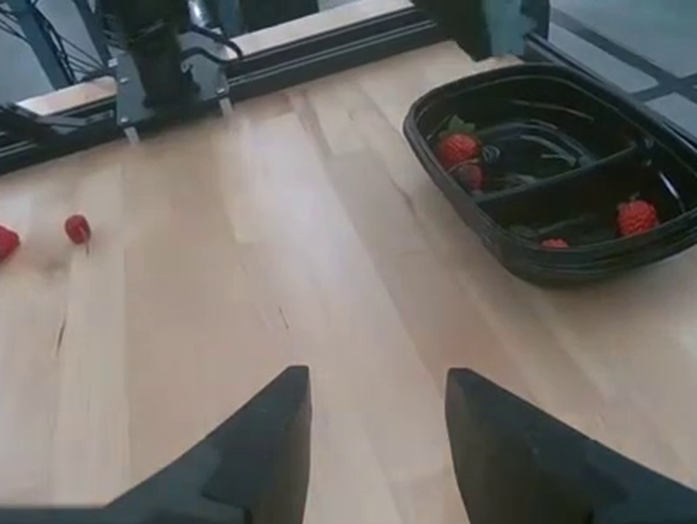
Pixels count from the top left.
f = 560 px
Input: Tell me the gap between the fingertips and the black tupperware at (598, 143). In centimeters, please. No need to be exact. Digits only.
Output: 40
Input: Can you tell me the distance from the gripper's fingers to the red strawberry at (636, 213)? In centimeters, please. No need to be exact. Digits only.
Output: 34
